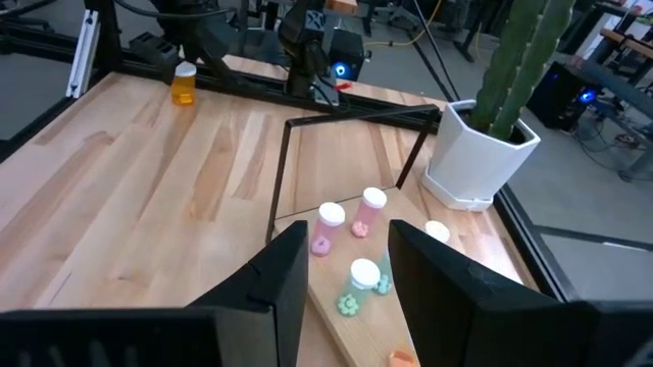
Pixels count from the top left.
From the camera's view, if the gripper moved a little rightward, would the space between it and the small bottle at (374, 199) get larger or smaller? -> Smaller.
If this image were rotated 180 degrees, which side of the gripper would the small bottle at (374, 199) be on, left or right? -> Left.
